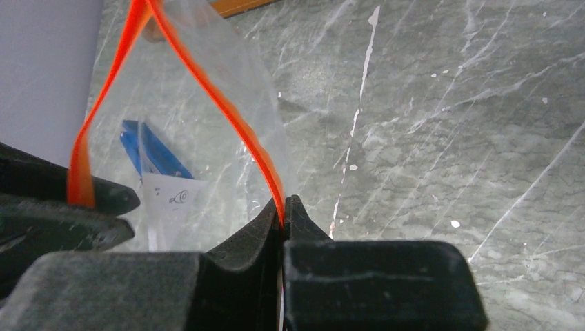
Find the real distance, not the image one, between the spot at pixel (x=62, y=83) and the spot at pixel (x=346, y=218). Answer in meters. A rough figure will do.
around 0.55 meters
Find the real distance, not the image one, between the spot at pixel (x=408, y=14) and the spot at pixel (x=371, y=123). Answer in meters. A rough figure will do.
around 0.12 meters
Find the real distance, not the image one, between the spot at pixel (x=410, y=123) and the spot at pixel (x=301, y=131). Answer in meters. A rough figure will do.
around 0.12 meters
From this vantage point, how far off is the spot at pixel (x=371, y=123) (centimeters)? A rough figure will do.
around 32 centimeters
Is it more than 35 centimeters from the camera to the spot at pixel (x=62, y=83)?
yes
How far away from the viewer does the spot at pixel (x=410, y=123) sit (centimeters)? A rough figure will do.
around 30 centimeters
